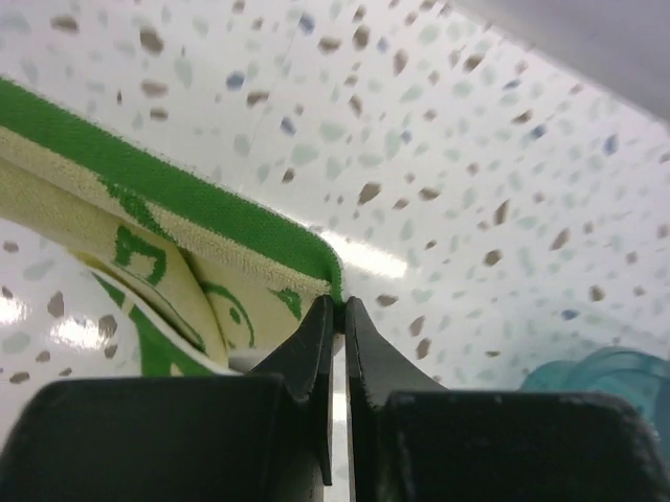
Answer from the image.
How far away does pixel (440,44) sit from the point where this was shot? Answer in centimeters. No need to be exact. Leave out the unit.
39

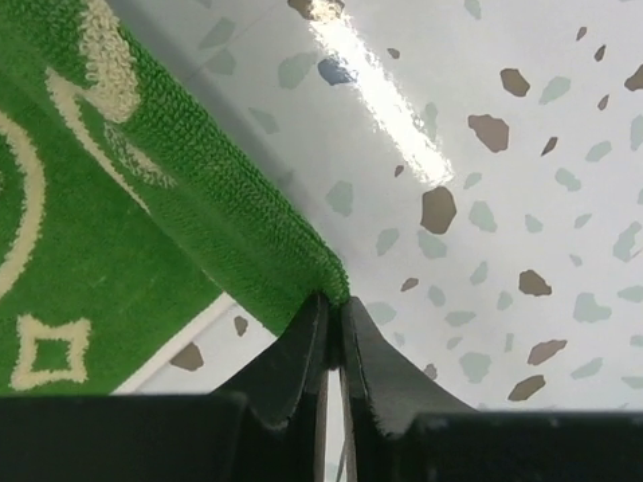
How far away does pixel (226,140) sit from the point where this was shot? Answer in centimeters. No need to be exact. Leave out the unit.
13

